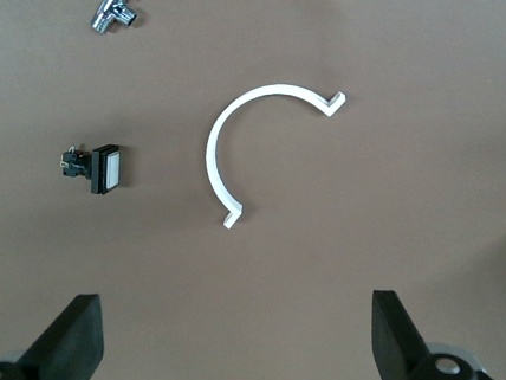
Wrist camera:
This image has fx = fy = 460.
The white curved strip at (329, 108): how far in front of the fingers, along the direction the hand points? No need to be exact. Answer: 34 centimeters
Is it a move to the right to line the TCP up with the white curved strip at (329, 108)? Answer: Yes
